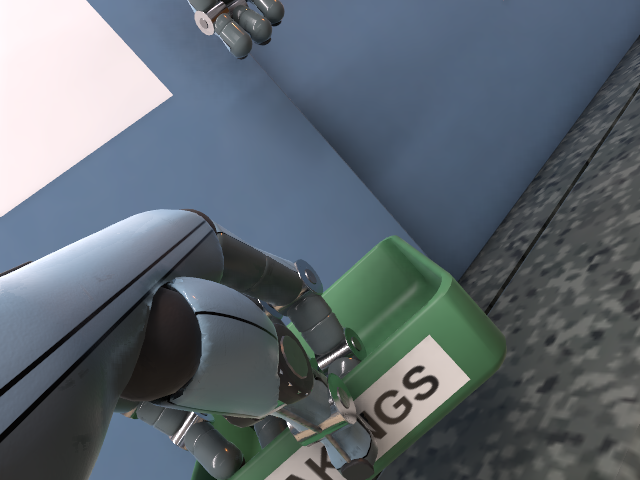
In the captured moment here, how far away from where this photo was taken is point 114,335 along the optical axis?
0.085m

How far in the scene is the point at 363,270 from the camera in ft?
0.927

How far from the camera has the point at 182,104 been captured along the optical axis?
339mm

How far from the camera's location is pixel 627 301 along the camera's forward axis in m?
0.270

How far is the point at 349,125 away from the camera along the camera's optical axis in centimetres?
42.8

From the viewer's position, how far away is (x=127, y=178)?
1.033ft

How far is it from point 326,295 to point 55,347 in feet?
0.714

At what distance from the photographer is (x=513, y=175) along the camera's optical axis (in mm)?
496

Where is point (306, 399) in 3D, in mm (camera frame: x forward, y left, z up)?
(152, 4, -49)

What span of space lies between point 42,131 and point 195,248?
8.92 inches

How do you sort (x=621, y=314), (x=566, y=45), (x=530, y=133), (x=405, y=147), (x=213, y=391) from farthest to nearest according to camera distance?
(x=566, y=45)
(x=530, y=133)
(x=405, y=147)
(x=621, y=314)
(x=213, y=391)

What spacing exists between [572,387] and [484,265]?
0.633 feet

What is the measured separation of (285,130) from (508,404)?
0.770ft

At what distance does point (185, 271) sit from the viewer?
12.0 cm

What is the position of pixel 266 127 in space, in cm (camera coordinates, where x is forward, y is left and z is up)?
(36.2, 3.9, 8.2)

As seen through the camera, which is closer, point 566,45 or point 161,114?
point 161,114

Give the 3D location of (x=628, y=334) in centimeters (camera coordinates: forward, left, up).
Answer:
(25.1, -15.6, -4.8)

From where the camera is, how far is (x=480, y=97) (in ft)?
1.635

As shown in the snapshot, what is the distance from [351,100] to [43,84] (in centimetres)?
23.7

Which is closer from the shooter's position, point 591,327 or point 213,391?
point 213,391

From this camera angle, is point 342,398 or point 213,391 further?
point 342,398

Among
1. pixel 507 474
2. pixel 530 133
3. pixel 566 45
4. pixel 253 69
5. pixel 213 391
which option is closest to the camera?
pixel 213 391

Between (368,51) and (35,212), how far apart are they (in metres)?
0.308
